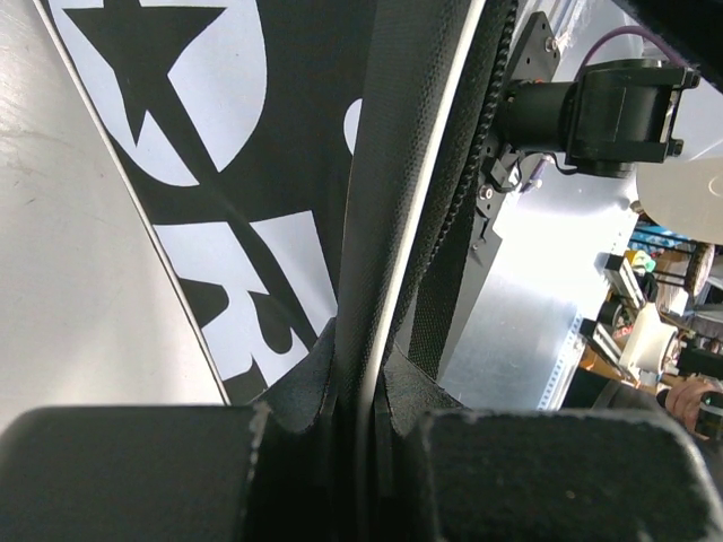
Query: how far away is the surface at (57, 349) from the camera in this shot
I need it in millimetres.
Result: 219 mm.
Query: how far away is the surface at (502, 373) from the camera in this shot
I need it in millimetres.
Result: 586 mm.
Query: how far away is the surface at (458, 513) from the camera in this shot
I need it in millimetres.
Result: 30 mm.
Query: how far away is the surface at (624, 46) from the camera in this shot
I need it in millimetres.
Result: 589 mm.
